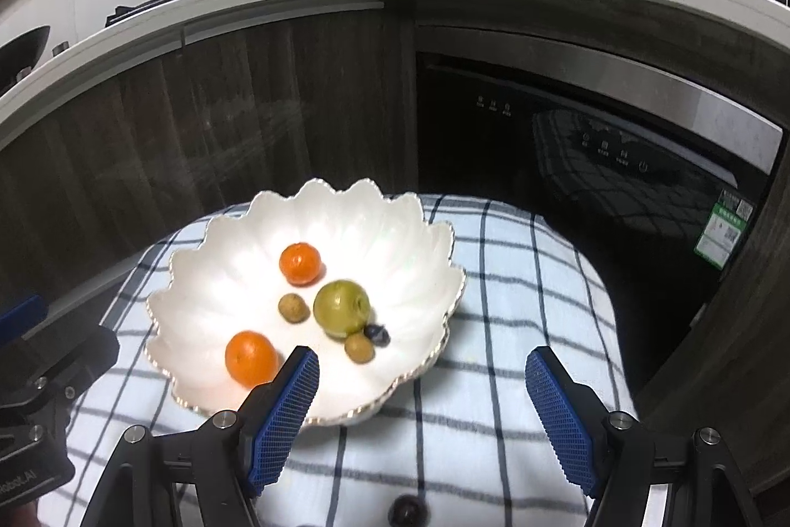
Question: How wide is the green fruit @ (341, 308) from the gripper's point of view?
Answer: 1.9 inches.

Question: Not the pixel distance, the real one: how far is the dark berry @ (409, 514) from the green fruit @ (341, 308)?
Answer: 6.4 inches.

